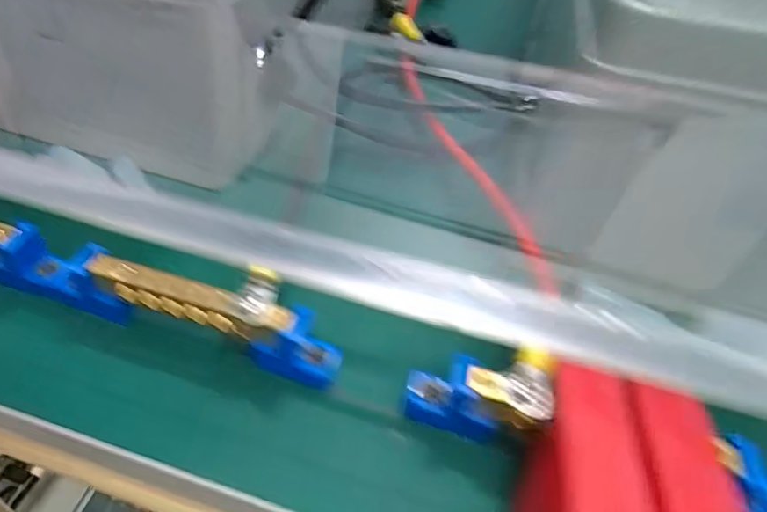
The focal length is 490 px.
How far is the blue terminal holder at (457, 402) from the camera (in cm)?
13.9
